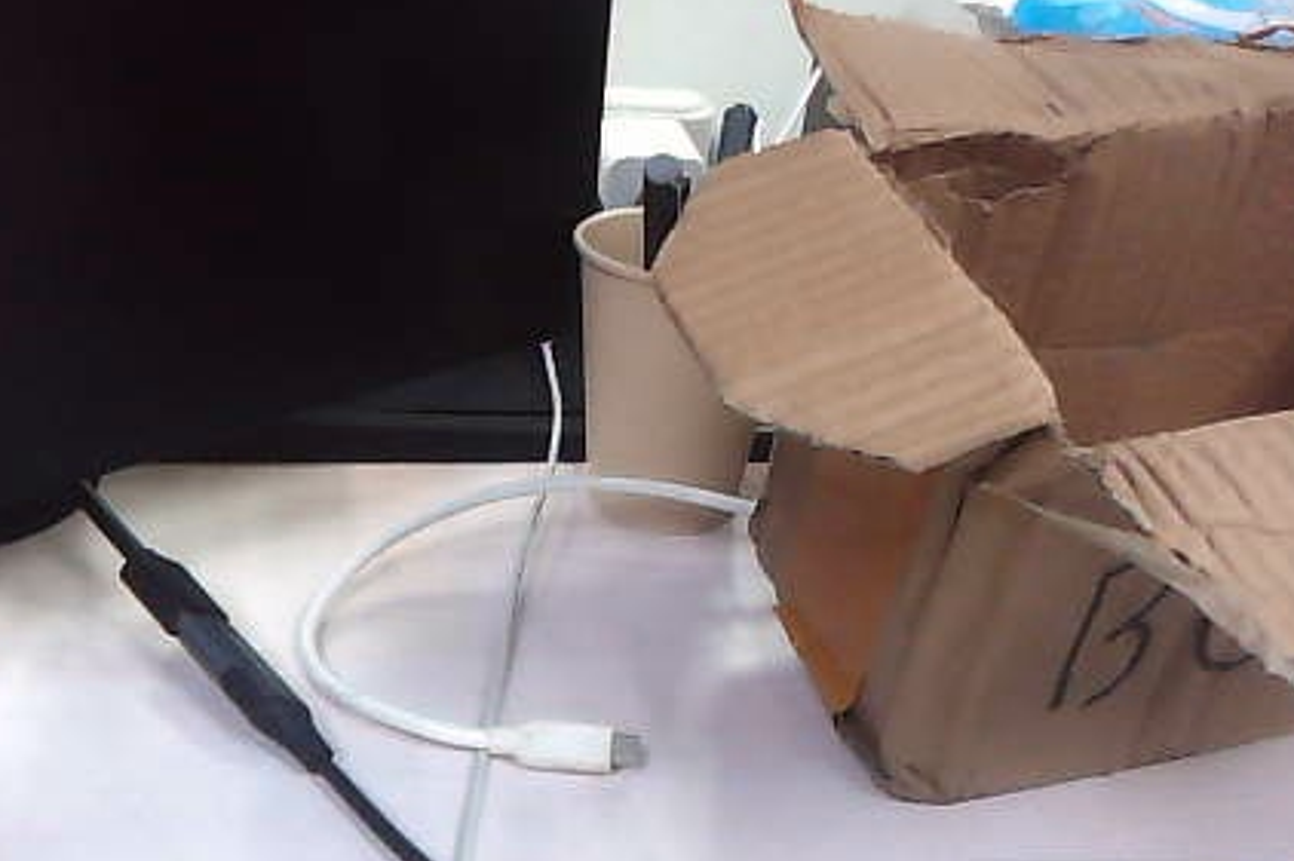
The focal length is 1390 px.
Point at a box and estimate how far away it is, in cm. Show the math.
Location: (1126, 338)
Endpoints: (1094, 44), (1094, 773)
Size in pixels = 773 - 44 = 729 px
Real size ≈ 19.3 cm
Distance from the camera = focal length * real size / size in pixels = 1390 * 19.3 / 729 = 36.8 cm
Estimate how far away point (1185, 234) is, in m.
0.372
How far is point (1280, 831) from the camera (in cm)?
36.2
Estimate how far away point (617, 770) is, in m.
0.365
